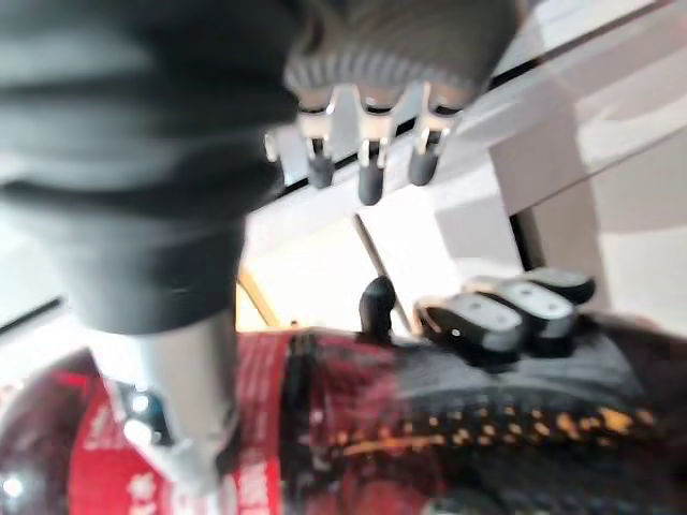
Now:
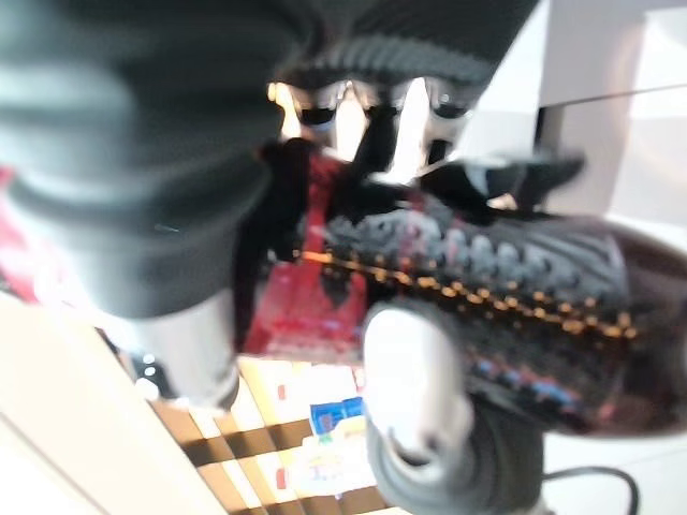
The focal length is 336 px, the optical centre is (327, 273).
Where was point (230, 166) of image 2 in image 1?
on the gripper
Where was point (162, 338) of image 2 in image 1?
on the gripper
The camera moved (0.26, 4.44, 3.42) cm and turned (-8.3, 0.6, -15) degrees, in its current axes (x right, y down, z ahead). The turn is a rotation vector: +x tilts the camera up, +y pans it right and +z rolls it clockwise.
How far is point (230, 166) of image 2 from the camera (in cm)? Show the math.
Match in image 1: it moves with the camera, so can't triangulate
Depth ≈ 5.6 cm
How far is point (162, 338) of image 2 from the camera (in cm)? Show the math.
Match in image 1: it moves with the camera, so can't triangulate
Depth ≈ 7.3 cm
